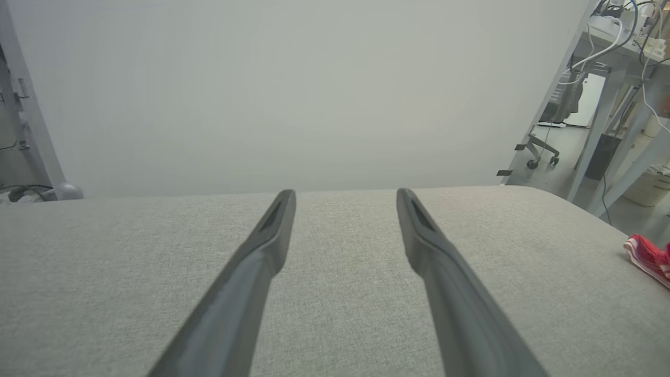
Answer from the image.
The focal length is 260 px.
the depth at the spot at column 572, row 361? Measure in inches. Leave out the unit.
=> 8.2
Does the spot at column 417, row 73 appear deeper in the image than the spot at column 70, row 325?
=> Yes
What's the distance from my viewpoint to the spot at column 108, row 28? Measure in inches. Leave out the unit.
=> 15.9
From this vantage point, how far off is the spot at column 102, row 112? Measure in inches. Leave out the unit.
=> 18.3
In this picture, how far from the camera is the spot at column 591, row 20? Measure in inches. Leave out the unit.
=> 28.8
